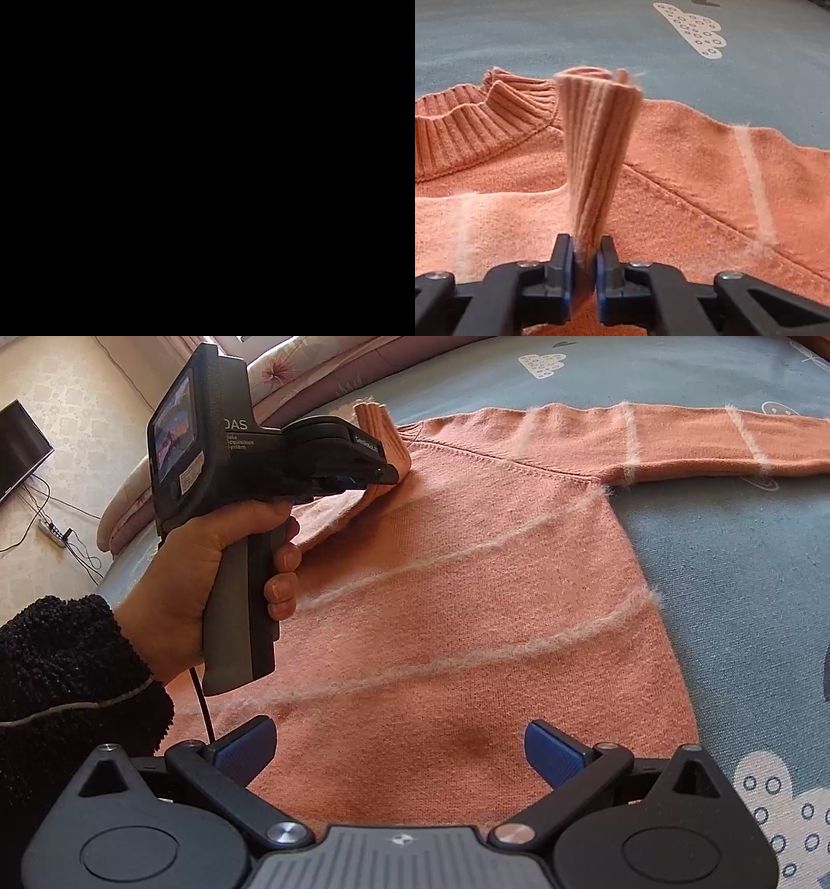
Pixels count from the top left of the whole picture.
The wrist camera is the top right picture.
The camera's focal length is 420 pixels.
Can you tell how far the ribbed sleeve cuff at x=596, y=138 is from the camera? Measure in m. A rough figure will do.
It's 0.13 m away.
Which one is farther, camera-wise: pixel x=810, y=19 or the grey-blue patterned sheet at x=490, y=32?
Pixel x=810, y=19 sits farther back.
Find the distance between the grey-blue patterned sheet at x=490, y=32 and the ribbed sleeve cuff at x=596, y=138. Measure in m. A rough figure will do.
Somewhere around 0.29 m.
What's the depth of pixel x=766, y=331 in this frame? Measure in m. A rough figure will do.
Its depth is about 0.07 m.
